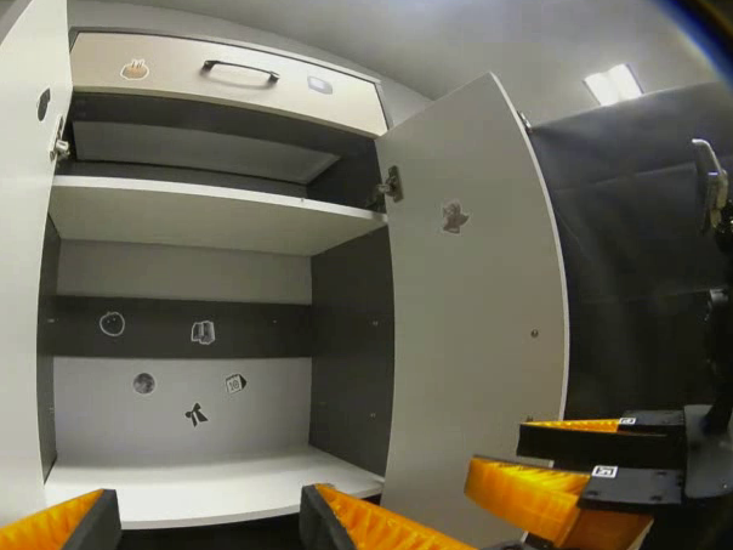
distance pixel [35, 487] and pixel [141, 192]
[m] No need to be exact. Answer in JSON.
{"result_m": 0.42}

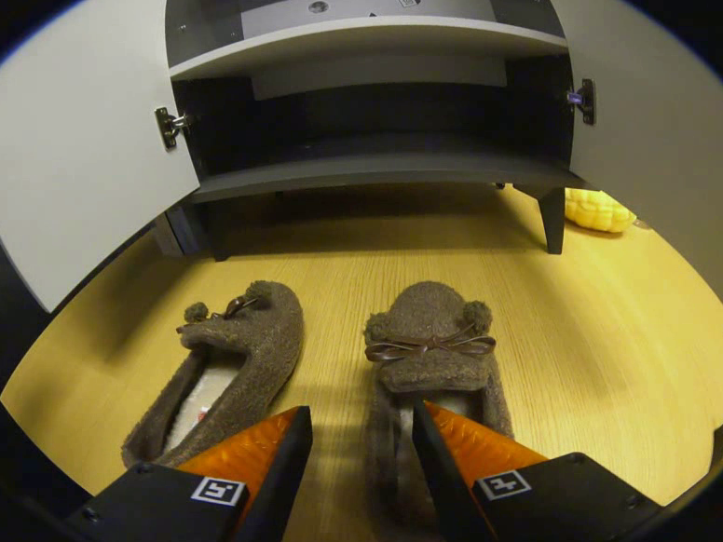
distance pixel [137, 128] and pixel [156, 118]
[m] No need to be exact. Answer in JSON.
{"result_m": 0.03}

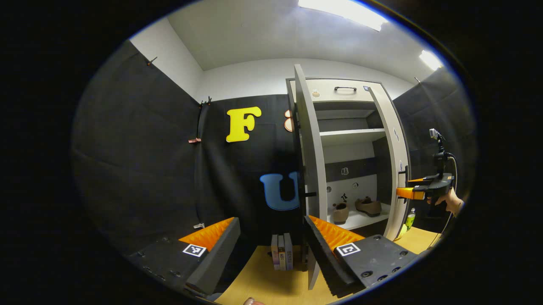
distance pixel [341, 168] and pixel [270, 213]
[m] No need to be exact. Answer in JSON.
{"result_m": 0.57}

